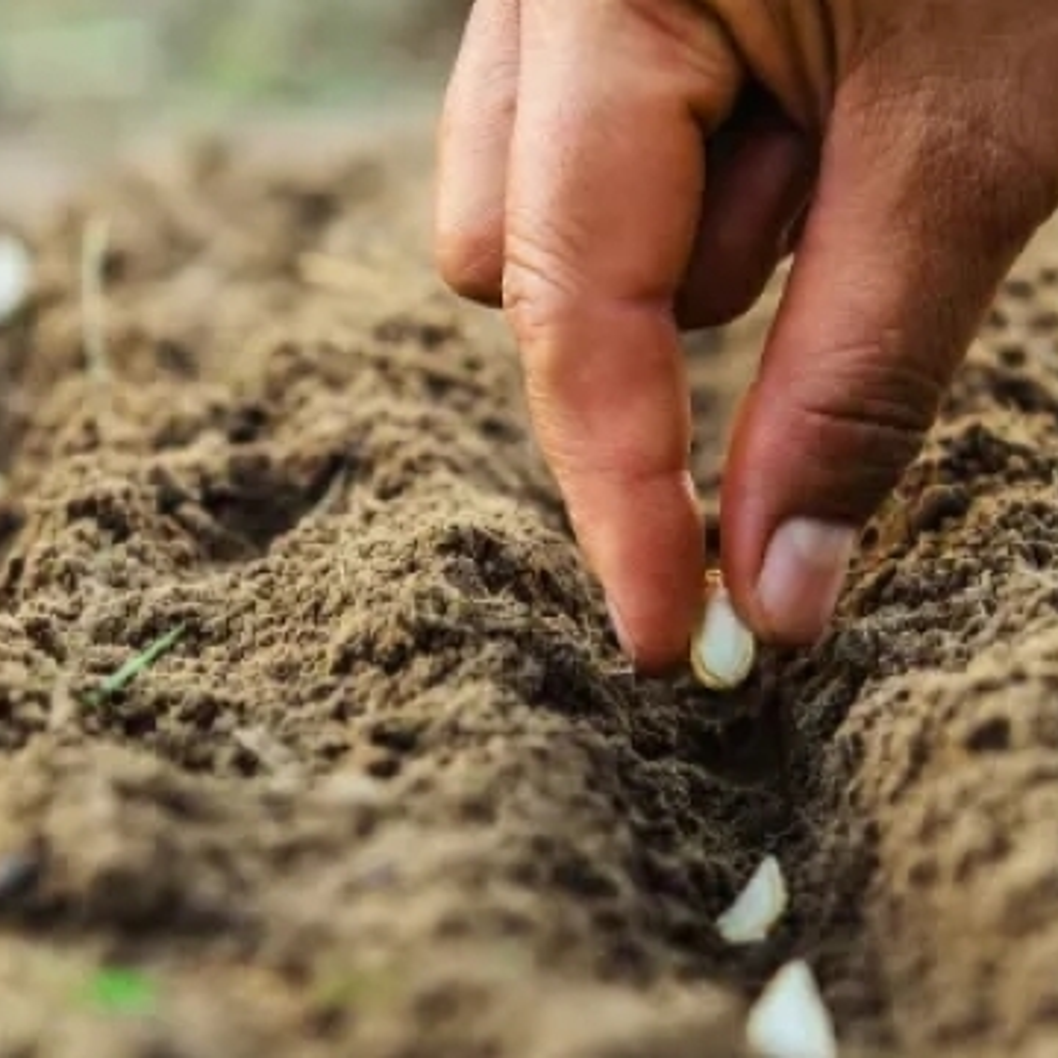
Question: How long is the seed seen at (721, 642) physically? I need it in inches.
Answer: approximately 0.5 inches

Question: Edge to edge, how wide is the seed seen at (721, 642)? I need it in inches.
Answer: approximately 0.3 inches

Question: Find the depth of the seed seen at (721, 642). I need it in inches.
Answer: approximately 14.8 inches

